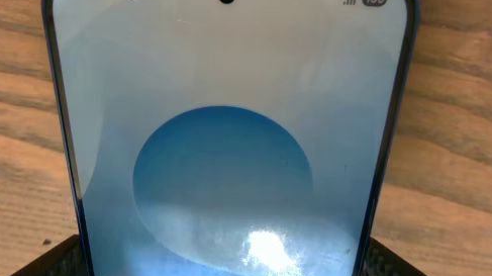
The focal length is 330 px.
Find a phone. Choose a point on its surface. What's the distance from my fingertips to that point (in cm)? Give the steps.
Where the fingertips would meet: pixel (222, 255), depth ~ 9.5 cm
Phone: pixel (228, 64), depth ~ 6.8 cm
Forward = object depth - fingertip depth = 6.8 - 9.5 = -2.7 cm
Right of the fingertips ~ 0.2 cm
Down from the fingertips ~ -4.9 cm
Total distance = sqrt(forward**2 + right**2 + down**2) = sqrt((-2.7)**2 + 0.2**2 + (-4.9)**2) = 5.6 cm
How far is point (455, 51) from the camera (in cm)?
9.2
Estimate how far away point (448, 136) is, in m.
0.10
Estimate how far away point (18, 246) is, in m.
0.12
